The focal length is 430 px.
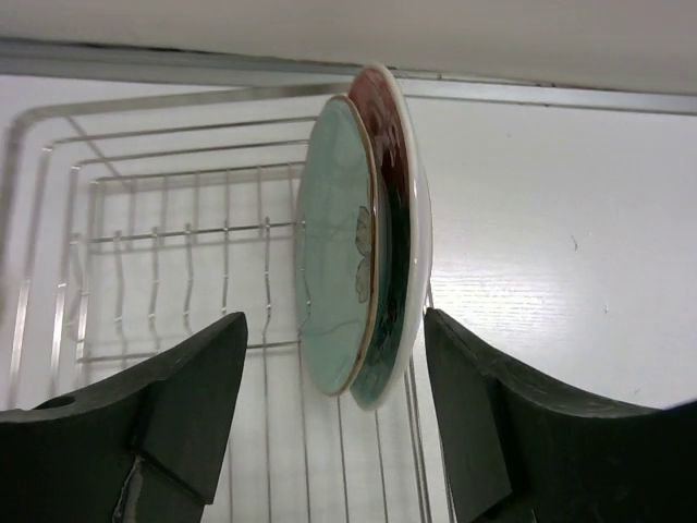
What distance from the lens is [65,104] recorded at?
18.76 inches

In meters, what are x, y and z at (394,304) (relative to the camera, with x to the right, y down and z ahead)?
(0.024, 0.022, 0.234)

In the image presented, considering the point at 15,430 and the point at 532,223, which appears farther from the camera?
the point at 532,223

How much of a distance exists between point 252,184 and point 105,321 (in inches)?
7.63

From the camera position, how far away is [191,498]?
9.6 cm

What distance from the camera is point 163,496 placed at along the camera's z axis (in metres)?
0.083

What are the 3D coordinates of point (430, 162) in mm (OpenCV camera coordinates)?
(83, -106, 447)

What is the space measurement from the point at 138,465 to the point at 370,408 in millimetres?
206

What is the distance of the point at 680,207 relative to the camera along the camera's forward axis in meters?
0.427

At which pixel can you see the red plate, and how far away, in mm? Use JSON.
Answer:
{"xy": [387, 142], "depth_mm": 243}

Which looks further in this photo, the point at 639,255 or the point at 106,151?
the point at 106,151

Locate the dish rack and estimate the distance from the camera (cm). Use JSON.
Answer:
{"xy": [163, 240], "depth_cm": 43.0}

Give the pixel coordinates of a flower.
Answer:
(364, 279)

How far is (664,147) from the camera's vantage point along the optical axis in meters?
0.447

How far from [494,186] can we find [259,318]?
26.8 cm

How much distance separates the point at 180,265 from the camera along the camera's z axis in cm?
42.2

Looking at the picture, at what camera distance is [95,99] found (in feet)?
1.567

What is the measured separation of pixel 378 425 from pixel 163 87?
426mm

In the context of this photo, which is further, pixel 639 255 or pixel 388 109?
pixel 639 255

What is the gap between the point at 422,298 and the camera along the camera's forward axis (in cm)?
21.9
